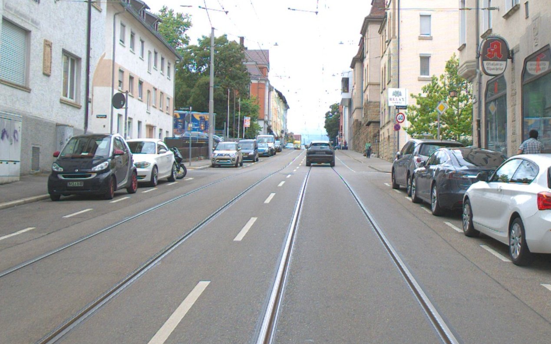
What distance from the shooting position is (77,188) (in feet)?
56.2

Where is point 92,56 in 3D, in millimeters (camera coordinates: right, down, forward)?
(-7118, -4307, 27822)

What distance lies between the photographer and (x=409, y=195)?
20.0 meters

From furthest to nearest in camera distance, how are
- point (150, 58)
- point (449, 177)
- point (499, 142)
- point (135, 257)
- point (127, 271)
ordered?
point (150, 58)
point (499, 142)
point (449, 177)
point (135, 257)
point (127, 271)

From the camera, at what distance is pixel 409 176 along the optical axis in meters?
20.2

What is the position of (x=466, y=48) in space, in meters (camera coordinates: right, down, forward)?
(7.44, -4.56, 26.60)

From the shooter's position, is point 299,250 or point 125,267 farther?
point 299,250

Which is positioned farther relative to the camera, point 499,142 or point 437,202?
point 499,142

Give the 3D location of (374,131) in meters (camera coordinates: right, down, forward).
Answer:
(10.87, -4.26, 76.56)

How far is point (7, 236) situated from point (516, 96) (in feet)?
51.2

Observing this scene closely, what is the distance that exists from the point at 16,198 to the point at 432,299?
12431mm

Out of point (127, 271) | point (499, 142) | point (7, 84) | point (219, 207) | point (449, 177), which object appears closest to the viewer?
point (127, 271)

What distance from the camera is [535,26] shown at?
19173mm

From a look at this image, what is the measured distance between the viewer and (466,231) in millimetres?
12003

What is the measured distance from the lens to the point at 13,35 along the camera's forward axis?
21084 millimetres

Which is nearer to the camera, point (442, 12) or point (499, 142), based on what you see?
point (499, 142)

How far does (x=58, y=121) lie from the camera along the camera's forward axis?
24.5m

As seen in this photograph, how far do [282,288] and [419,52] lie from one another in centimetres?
5129

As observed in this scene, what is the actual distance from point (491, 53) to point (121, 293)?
56.0ft

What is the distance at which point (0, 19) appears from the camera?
19.9 m

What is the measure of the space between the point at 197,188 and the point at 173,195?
2.46 m

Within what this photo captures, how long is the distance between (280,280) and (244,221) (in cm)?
533

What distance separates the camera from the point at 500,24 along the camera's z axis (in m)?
22.9
